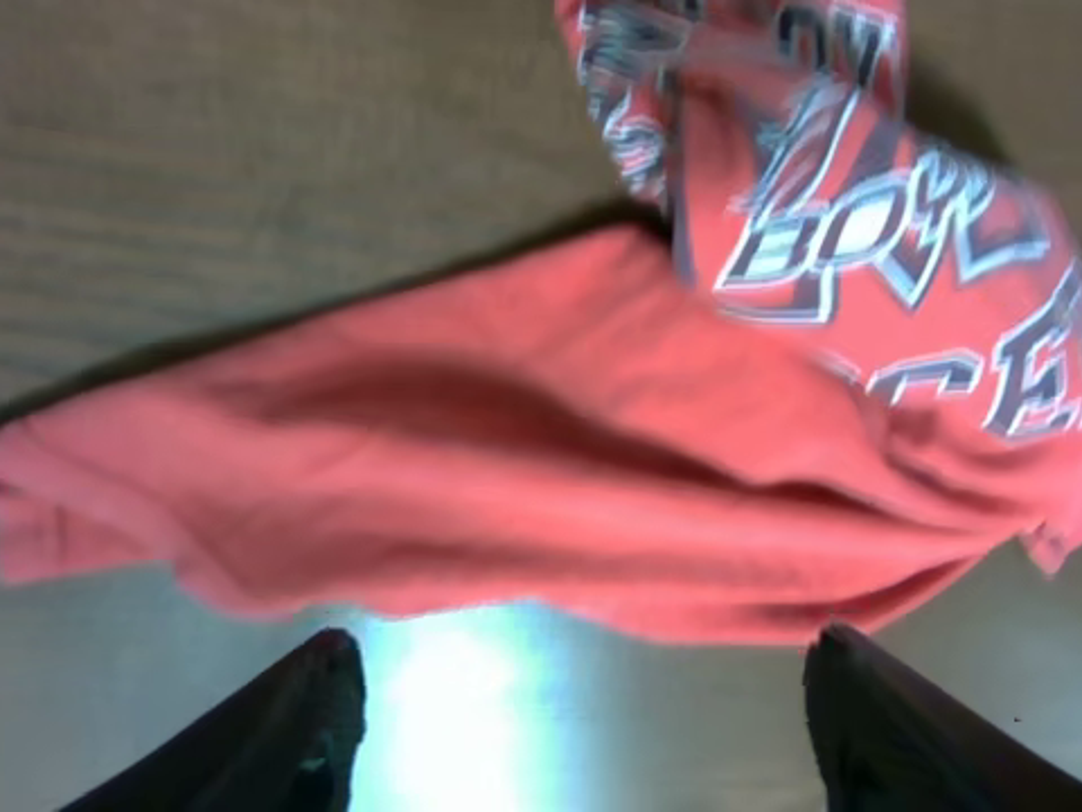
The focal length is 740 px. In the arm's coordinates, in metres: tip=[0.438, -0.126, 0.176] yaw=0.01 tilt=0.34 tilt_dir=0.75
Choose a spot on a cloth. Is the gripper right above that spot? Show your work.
Cloth: at (720, 459)
Where the gripper would land: (458, 388)
Error right in the image: about 0.095 m
Error up in the image: about -0.027 m
Image right, in the arm's axes = (cos(yaw), sin(yaw)) = (cos(0.01), sin(0.01)) = (1.000, 0.010)
Image up, in the arm's axes = (-sin(yaw), cos(yaw)) = (-0.010, 1.000)
Move = error right * image right + error up * image up = 0.095 * (1.000, 0.010) + (-0.027) * (-0.010, 1.000) = (0.095, -0.026) m
Goal = tip + move = (0.438, -0.126) + (0.095, -0.026) = (0.533, -0.152) m
Length of the move = sqrt(0.095^2 + (-0.026)^2) = 0.098 m
Lined up (within 0.02 m)? 0.098 >= 0.02, so no
